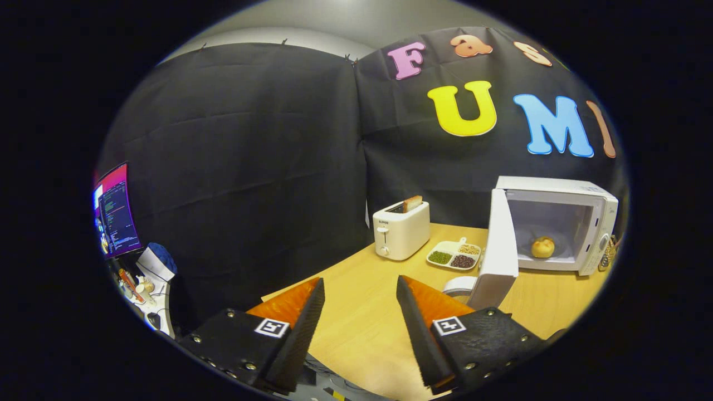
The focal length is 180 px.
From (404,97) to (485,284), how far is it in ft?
3.208

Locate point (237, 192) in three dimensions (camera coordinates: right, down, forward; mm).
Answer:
(-477, -68, 583)

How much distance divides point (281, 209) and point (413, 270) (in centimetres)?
57.2

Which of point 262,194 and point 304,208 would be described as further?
point 304,208

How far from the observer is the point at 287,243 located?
2.426 ft

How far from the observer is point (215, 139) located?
1.580 ft

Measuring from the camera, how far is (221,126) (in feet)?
1.587

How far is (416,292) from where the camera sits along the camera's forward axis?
0.364ft

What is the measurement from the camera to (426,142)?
2.488 feet

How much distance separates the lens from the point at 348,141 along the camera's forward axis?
90.2 centimetres

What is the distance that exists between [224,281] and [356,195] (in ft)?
2.695

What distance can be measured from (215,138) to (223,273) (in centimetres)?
61.8

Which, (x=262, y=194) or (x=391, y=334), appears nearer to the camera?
(x=391, y=334)

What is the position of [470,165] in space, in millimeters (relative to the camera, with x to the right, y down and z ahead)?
(455, -205, 651)

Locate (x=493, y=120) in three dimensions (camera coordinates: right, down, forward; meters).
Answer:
(0.537, -0.408, 0.513)

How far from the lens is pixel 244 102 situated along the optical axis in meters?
0.519

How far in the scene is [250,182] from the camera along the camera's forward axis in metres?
0.614

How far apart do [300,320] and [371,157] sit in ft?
3.260

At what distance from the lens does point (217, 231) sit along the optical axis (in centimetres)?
53.5

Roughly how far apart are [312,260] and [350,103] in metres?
0.985

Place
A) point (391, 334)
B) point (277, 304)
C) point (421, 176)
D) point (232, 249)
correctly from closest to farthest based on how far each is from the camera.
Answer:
point (277, 304), point (391, 334), point (232, 249), point (421, 176)

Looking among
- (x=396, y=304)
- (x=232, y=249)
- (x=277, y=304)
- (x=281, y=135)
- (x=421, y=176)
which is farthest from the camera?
(x=421, y=176)

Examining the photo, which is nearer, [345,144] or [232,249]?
[232,249]
